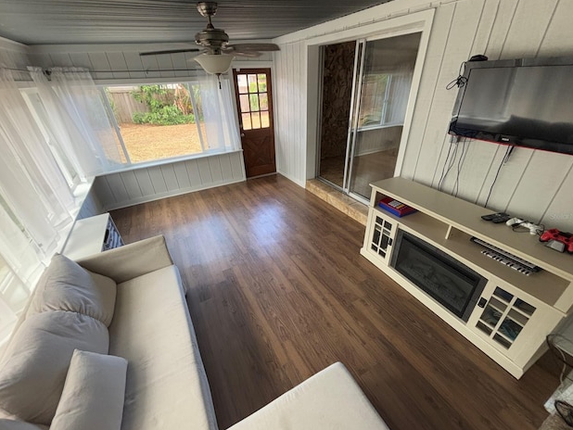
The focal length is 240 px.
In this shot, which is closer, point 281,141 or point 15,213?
point 15,213

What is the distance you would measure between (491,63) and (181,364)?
2639 millimetres

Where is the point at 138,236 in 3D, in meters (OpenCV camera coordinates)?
(-1.96, 0.29, 3.15)

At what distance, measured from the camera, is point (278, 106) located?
437 centimetres

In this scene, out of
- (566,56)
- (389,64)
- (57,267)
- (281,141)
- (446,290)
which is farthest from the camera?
(281,141)

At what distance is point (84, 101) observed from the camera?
126 inches

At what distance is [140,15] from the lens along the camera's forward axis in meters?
1.93

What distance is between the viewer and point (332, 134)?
17.0 feet

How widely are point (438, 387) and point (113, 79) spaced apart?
4872 mm

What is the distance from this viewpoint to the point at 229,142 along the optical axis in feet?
14.0

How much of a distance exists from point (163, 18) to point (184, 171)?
2.41m

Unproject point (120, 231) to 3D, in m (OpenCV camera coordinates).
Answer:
(-2.31, 0.23, 3.29)

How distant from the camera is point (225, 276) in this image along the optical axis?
2.44 metres

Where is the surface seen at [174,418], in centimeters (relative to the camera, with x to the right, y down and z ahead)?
(-51, 93, 108)

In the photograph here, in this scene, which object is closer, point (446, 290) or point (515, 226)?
point (515, 226)

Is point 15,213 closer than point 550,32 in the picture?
No

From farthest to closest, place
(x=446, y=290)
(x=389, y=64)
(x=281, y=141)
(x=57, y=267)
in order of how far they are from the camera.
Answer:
(x=281, y=141)
(x=389, y=64)
(x=446, y=290)
(x=57, y=267)

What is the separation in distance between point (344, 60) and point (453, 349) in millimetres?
4946

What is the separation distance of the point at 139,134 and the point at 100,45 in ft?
9.21

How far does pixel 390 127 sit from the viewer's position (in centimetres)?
279

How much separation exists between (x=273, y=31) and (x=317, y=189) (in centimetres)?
231

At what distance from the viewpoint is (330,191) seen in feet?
12.2

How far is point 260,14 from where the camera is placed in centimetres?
221
